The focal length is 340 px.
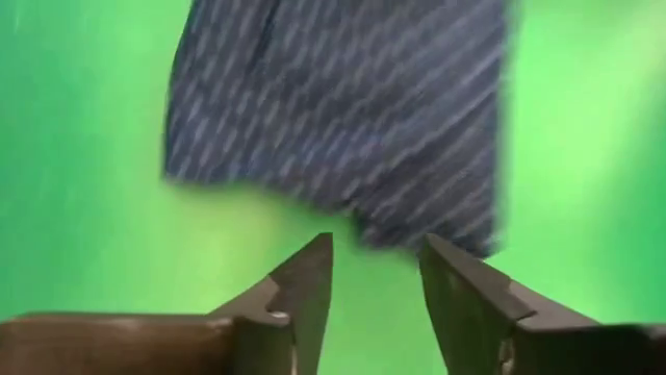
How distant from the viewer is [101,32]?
0.221m

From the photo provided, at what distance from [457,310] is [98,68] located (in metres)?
0.256

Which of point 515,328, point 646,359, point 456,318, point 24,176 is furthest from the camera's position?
point 24,176

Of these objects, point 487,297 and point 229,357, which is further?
point 487,297

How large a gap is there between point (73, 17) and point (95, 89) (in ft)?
0.167

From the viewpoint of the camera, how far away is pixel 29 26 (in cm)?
21.5

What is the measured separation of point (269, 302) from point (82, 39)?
0.822ft

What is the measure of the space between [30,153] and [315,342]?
23.3cm

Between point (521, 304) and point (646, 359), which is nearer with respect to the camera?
point (646, 359)

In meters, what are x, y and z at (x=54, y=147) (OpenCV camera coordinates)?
(-0.178, -0.027, 0.211)

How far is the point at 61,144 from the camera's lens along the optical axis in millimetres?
211

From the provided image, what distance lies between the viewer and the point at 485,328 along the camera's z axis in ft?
0.210

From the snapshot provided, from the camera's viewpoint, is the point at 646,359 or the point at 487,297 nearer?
the point at 646,359

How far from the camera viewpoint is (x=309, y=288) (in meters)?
0.071

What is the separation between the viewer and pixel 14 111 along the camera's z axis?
0.209m

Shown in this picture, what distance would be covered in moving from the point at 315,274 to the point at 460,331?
35 mm

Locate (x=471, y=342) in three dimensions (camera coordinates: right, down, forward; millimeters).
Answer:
(28, 31, 69)

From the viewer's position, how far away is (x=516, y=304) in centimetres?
6.1

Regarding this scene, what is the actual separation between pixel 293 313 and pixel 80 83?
0.789 feet

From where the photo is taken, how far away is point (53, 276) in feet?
0.670

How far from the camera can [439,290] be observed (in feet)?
0.283

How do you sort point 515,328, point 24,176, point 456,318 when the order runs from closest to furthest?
point 515,328
point 456,318
point 24,176

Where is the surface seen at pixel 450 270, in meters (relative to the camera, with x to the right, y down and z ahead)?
(0.027, 0.019, 0.079)
